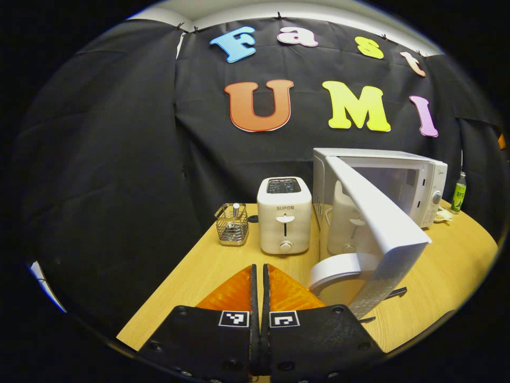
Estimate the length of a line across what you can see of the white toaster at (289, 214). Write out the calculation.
Physical size ≈ 11.1 cm
Opposite edges: (258, 216), (311, 214)
Size in pixels = √((311 - 258)² + (216 - 214)²) = 53 px
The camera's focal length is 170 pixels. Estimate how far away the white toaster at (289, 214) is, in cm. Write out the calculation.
Depth = focal length × physical size / size in pixels = 170 × 11.1 / 53 = 35.6 cm
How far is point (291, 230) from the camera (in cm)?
35.3
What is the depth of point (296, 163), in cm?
70.5
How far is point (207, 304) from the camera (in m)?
0.077
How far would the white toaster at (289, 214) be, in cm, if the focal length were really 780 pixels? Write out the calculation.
Depth = focal length × physical size / size in pixels = 780 × 11.1 / 53 = 163.4 cm
